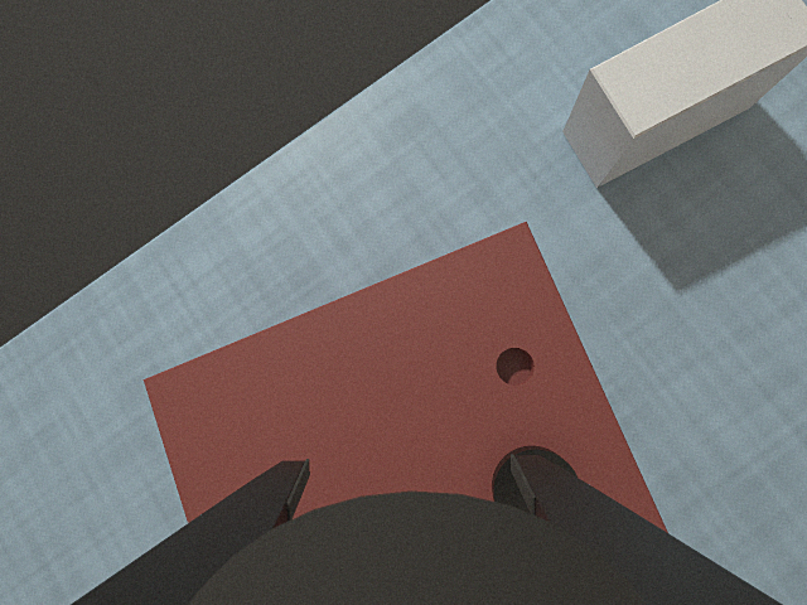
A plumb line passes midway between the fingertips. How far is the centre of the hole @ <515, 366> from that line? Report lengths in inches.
1.6

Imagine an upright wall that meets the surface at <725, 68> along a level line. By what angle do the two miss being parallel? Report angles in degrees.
90

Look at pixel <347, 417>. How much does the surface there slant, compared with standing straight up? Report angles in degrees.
90

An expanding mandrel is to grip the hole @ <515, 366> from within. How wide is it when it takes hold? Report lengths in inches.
0.5

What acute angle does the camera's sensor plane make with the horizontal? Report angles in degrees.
9

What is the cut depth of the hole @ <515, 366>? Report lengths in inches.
0.3

